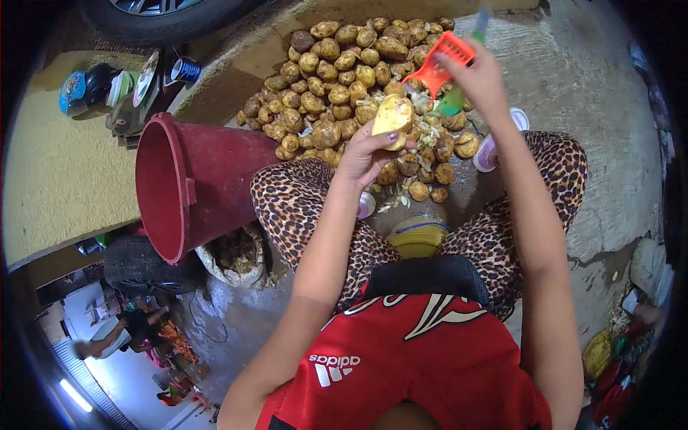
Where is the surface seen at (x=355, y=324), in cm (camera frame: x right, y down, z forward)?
(1.6, 13.2, 23.9)

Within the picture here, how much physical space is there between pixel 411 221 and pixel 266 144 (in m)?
0.590

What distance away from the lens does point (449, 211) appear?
71.0 cm

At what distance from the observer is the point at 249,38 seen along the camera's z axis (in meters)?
0.456

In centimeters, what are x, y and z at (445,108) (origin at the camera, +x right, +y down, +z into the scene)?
(32.7, -33.5, 59.5)

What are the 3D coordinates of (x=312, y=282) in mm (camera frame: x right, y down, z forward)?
(-48, 109, 336)

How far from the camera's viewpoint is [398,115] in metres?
0.280

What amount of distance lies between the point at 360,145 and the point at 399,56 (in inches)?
17.41

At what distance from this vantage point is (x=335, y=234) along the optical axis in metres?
0.341

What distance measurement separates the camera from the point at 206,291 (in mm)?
1304

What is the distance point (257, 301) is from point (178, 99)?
3.628 feet

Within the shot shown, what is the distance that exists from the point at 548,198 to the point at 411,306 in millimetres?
220

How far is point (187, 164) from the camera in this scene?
0.431 m

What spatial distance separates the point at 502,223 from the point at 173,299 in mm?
2214

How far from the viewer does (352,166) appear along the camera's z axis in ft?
1.033

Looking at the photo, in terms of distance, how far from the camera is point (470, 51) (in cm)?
17.7

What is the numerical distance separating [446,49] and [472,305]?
1.060ft

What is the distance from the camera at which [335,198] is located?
340 mm
